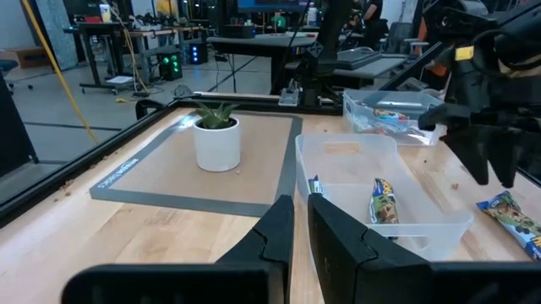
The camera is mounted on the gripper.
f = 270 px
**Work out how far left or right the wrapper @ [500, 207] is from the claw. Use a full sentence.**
The arm's lateral step to align the jaws with the wrapper @ [500, 207] is 28.0 centimetres right.

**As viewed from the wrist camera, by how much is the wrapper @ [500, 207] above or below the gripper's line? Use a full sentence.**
For the arm to point straight at the wrapper @ [500, 207], its up/down shift in the gripper's own frame is 12.5 centimetres down.

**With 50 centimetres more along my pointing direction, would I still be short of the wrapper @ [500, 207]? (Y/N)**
N

